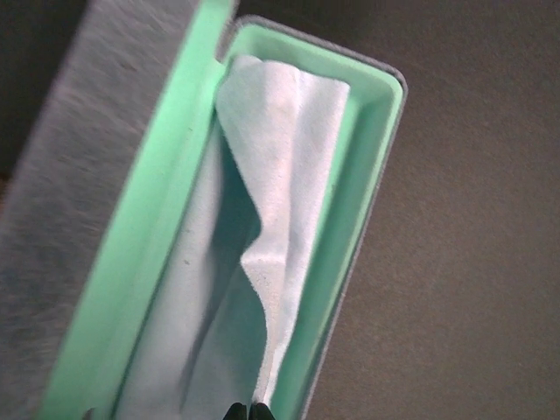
farther from camera (the spot at (x=395, y=273) vs the spot at (x=184, y=358)) = the spot at (x=395, y=273)
viewer distance to the spot at (x=437, y=297) = 157 millimeters
the spot at (x=149, y=381) observed depth = 121 millimeters
the spot at (x=254, y=395) depth (from camera) = 125 millimeters
depth at the spot at (x=170, y=264) = 123 millimeters
the spot at (x=341, y=61) depth estimate = 138 millimeters
